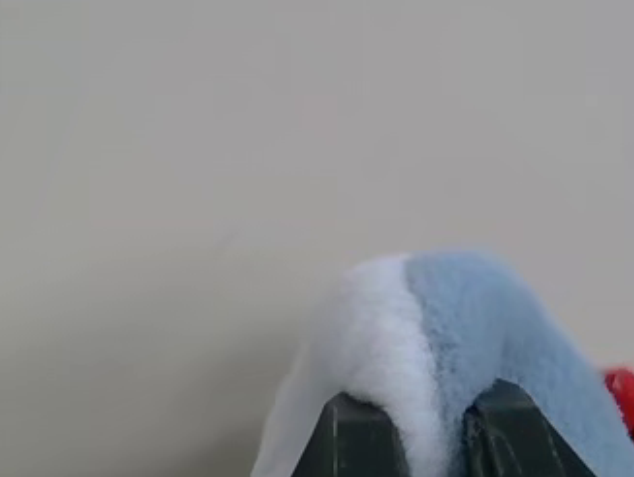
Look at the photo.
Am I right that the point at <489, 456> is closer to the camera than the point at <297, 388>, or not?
yep
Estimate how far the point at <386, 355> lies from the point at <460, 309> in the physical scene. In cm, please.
1.4cm
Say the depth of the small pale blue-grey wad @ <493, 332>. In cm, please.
9.5cm
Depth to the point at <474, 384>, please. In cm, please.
8.5cm
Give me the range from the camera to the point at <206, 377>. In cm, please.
17.7cm
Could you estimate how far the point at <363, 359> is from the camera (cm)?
8.6cm
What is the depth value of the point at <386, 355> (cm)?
8.5cm
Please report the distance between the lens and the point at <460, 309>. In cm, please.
9.3cm
